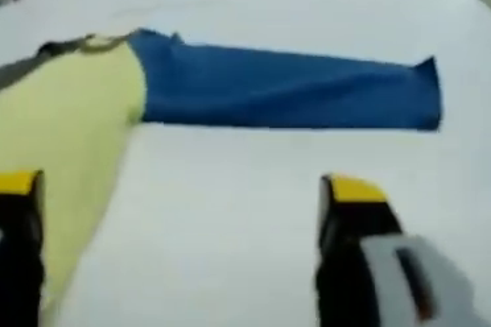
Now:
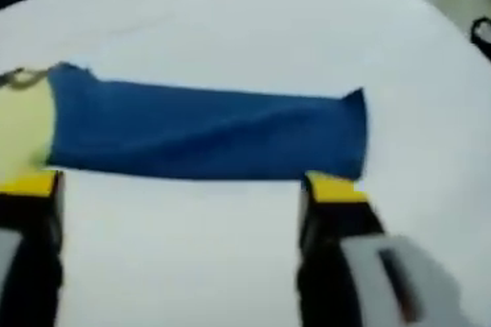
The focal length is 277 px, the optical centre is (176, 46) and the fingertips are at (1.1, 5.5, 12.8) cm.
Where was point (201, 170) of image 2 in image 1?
[289, 123]
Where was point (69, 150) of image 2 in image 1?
[162, 108]
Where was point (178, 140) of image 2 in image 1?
[264, 98]
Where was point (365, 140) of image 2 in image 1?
[439, 102]
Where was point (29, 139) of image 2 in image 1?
[117, 98]
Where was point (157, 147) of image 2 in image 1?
[244, 103]
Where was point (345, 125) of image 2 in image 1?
[419, 89]
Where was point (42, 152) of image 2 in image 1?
[138, 109]
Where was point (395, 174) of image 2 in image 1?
[462, 140]
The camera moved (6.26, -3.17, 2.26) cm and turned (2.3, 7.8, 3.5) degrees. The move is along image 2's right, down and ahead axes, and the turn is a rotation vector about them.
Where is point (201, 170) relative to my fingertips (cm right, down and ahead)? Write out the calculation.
Same point in image 1: (289, 123)
Lens distortion: too large to triangulate
Depth ≈ 21.0 cm
Right of the camera ≈ 2.0 cm
Down from the camera ≈ 10.2 cm
From the fingertips = (right, down, depth) - fingertips = (2.0, 10.2, 21.0) - (1.1, 5.5, 12.8) = (0.9, 4.7, 8.2) cm
Would closing now pinch that exact spot? no
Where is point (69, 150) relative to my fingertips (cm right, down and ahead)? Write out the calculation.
Same point in image 1: (162, 108)
Lens distortion: too large to triangulate
Depth ≈ 25.9 cm
Right of the camera ≈ -11.2 cm
Down from the camera ≈ 10.9 cm
From the fingertips = (right, down, depth) - fingertips = (-11.2, 10.9, 25.9) - (1.1, 5.5, 12.8) = (-12.3, 5.4, 13.1) cm
Would closing now pinch that exact spot? no
